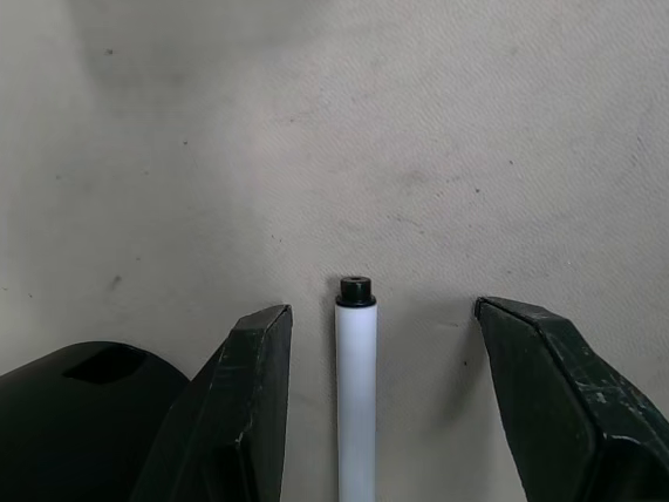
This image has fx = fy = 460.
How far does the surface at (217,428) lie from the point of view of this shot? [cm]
6.3
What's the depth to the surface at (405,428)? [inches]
4.7
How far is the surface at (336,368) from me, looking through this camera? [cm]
11.7
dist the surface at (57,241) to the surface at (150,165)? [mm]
34
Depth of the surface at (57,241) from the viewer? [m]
0.120
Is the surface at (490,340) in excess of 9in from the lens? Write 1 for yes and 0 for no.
0
